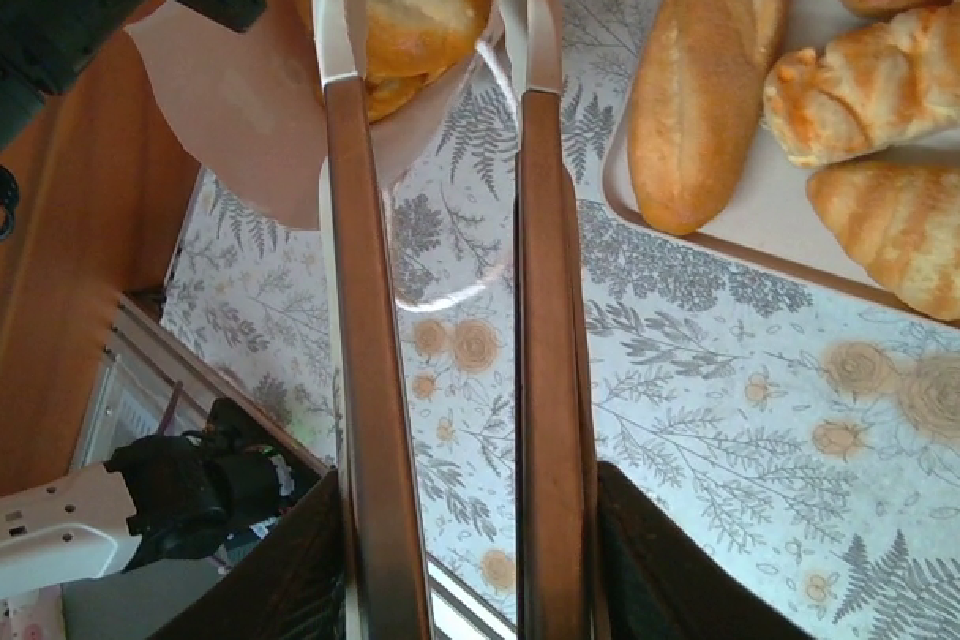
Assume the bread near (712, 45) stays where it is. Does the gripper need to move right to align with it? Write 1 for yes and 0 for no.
1
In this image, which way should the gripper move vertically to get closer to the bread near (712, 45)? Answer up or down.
up
